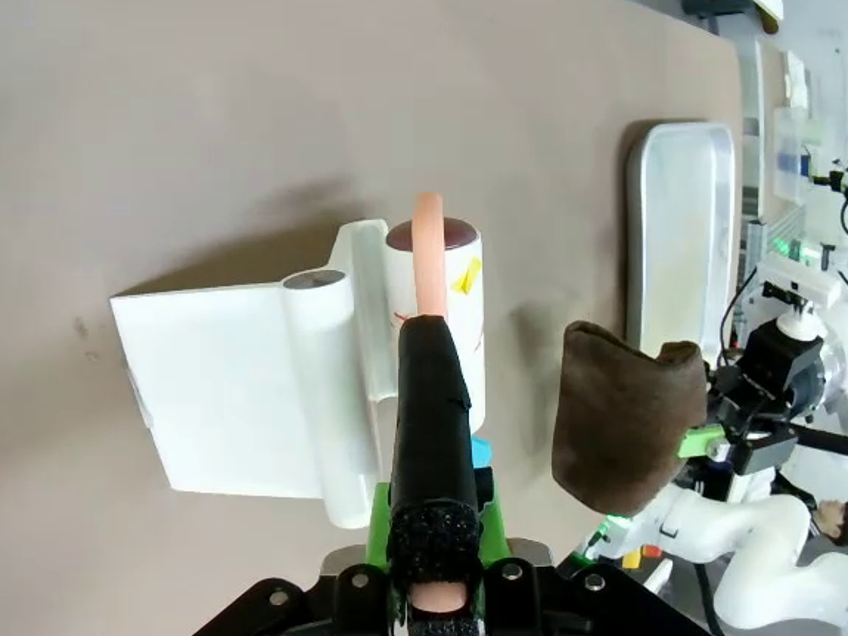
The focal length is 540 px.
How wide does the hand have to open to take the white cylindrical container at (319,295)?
roughly 2.5 cm

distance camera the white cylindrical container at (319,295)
roughly 17.9 cm

